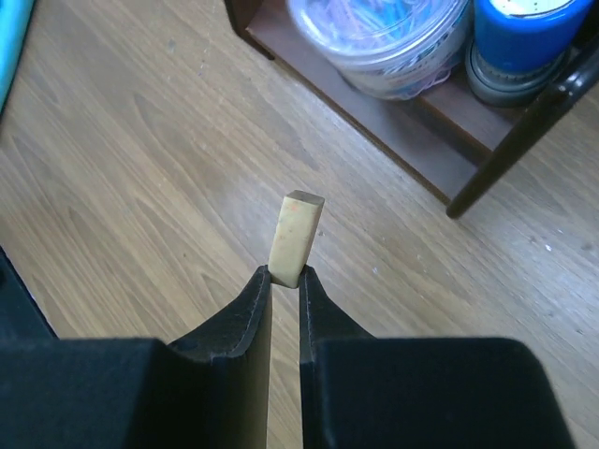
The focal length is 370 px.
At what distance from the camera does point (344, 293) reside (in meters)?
0.259

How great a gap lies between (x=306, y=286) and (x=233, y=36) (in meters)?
0.250

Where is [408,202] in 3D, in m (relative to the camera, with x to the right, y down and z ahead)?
(0.070, -0.016, 0.242)

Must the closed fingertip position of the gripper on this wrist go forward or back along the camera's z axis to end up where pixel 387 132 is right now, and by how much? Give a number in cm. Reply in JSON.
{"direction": "forward", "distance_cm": 5.3}

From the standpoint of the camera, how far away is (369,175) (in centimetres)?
25.2

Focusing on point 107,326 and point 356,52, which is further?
point 107,326

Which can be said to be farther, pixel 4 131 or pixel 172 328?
pixel 4 131

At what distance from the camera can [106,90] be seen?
0.347 meters

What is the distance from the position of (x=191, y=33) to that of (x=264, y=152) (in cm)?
12.8

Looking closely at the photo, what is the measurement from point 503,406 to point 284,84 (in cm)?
27.5

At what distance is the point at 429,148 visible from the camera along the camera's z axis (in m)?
0.194

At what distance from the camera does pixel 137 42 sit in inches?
13.04

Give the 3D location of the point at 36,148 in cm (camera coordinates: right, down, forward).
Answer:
(-28.2, -8.3, 38.7)

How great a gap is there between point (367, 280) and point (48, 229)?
339 millimetres

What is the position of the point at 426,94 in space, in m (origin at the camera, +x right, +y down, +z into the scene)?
(0.053, -0.056, 0.155)

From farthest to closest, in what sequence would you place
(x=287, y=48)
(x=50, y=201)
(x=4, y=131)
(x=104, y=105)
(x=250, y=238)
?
(x=4, y=131)
(x=50, y=201)
(x=104, y=105)
(x=250, y=238)
(x=287, y=48)

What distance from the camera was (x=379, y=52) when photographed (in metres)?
0.115

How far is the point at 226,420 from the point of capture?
0.062 meters

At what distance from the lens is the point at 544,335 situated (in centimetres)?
21.3

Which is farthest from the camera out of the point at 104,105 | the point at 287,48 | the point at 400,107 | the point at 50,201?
the point at 50,201

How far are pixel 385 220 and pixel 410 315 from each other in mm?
65

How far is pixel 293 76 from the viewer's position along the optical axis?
0.272 meters

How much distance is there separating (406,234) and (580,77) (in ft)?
0.502

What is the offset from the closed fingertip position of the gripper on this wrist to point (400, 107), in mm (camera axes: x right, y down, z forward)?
(59, -84, 50)

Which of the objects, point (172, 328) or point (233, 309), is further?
point (172, 328)

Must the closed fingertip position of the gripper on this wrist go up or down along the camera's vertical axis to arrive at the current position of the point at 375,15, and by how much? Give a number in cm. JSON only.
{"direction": "up", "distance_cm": 9.0}

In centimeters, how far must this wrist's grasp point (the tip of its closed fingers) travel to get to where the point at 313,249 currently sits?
12.0
